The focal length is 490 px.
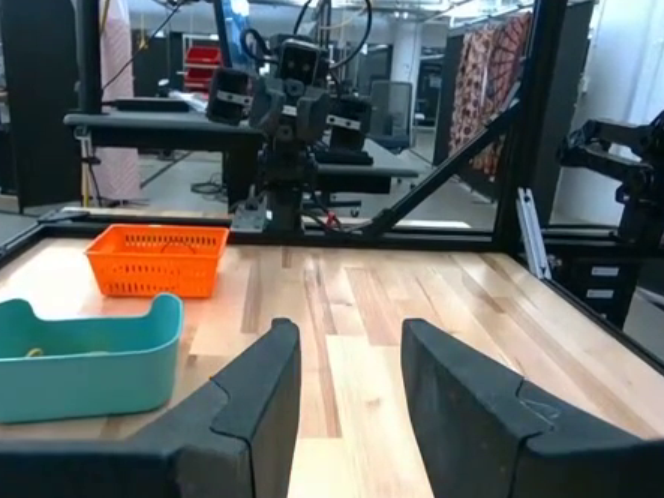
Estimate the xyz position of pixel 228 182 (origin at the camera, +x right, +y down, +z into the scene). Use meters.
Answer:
(-0.231, -0.149, 1.076)

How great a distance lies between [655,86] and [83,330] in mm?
3780

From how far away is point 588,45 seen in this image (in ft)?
11.891

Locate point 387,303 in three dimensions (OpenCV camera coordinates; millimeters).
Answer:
(65, 65, 584)

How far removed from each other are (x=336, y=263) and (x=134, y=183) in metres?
3.479

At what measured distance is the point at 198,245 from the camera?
632 millimetres

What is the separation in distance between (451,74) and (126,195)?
351.4 cm

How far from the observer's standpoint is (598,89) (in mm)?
3623

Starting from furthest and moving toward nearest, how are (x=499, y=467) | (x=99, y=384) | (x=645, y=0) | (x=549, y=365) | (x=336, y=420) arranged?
(x=645, y=0) > (x=549, y=365) > (x=336, y=420) > (x=99, y=384) > (x=499, y=467)

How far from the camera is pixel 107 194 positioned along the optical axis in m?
3.720

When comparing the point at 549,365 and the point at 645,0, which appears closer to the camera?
the point at 549,365

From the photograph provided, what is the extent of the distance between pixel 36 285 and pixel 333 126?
40.1cm

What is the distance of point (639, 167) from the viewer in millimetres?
785

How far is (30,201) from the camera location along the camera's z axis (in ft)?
11.407

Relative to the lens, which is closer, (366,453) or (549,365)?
(366,453)

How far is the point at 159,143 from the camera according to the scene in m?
1.057

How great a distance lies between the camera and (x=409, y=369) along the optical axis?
99 mm

